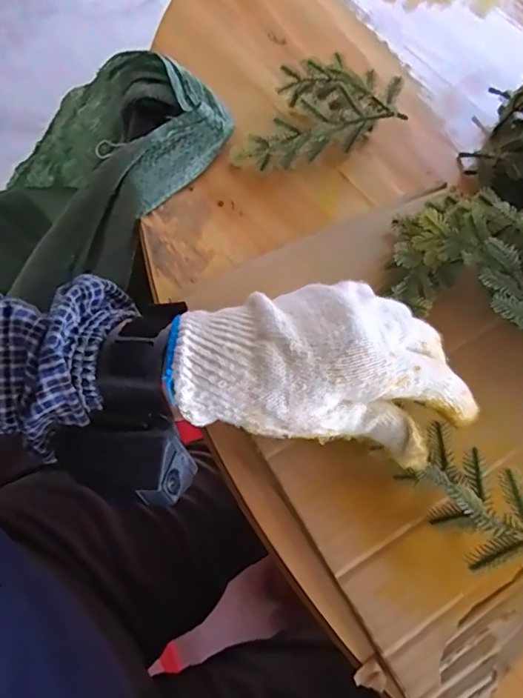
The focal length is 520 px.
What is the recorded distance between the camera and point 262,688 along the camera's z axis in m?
0.39

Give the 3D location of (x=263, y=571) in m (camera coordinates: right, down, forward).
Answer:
(0.003, 0.399, 0.933)

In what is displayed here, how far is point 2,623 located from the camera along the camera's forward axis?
0.23m

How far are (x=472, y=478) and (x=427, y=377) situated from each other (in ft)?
0.23

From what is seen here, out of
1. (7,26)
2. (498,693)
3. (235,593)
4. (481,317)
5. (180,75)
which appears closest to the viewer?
(498,693)

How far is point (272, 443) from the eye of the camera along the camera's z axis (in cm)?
31.0

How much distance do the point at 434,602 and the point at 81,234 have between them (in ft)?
1.19

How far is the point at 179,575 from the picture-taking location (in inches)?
20.20

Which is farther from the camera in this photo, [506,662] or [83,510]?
[83,510]

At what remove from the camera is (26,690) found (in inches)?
8.63

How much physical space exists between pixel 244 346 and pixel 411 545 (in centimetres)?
15.2

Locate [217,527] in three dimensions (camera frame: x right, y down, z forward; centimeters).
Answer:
(-4.5, 18.3, 53.6)

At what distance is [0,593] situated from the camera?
23.5cm

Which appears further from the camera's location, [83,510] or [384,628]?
[83,510]

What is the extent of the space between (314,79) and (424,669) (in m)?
0.43

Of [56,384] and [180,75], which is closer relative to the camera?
[56,384]

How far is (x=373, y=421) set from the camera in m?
0.27

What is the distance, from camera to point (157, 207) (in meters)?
0.39

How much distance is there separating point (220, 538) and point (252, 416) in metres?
0.33

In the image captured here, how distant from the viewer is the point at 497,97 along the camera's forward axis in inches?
18.52

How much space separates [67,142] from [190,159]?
0.29 metres

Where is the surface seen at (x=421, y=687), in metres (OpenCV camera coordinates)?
(0.082, 0.173, 0.267)

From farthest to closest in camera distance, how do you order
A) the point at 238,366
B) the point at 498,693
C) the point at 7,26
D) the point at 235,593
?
1. the point at 7,26
2. the point at 235,593
3. the point at 498,693
4. the point at 238,366
